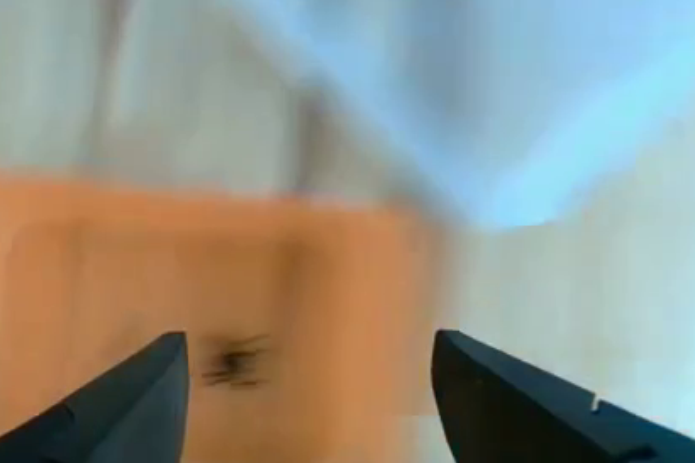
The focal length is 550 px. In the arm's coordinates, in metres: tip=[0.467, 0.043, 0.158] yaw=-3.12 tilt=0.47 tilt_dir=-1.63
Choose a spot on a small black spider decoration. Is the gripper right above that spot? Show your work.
Small black spider decoration: at (239, 353)
Spot straight below the gripper: (274, 333)
Gap right in the picture ≈ -0.017 m
Gap up in the picture ≈ -0.010 m
Picture right, in the arm's axes = (cos(yaw), sin(yaw)) = (cos(-3.12), sin(-3.12)) = (-1.000, -0.022)
Picture up, in the arm's axes = (-sin(yaw), cos(yaw)) = (0.022, -1.000)
Move = gap right × picture right + gap up × picture up = -0.017 × (-1.000, -0.022) + (-0.010) × (0.022, -1.000) = (0.017, 0.010) m
Target = tip + move = (0.467, 0.043) + (0.017, 0.010) = (0.484, 0.053) m
Distance to move = √(0.017² + 0.010²) = 0.01972 m
Lined up (within 0.02 m)? 0.01972 < 0.02, so yes
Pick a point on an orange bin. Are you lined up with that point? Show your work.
Orange bin: at (55, 268)
Spot straight below the gripper: (274, 333)
Gap right in the picture ≈ -0.106 m
Gap up in the picture ≈ 0.031 m
Picture right, in the arm's axes = (cos(yaw), sin(yaw)) = (cos(-3.12), sin(-3.12)) = (-1.000, -0.022)
Picture up, in the arm's axes = (-sin(yaw), cos(yaw)) = (0.022, -1.000)
Move = gap right × picture right + gap up × picture up = -0.106 × (-1.000, -0.022) + 0.031 × (0.022, -1.000) = (0.107, -0.029) m
Target = tip + move = (0.467, 0.043) + (0.107, -0.029) = (0.574, 0.014) m
Distance to move = √(0.107² + (-0.029)²) = 0.111 m
Lined up (within 0.02 m)? 0.111 ≥ 0.02, so no
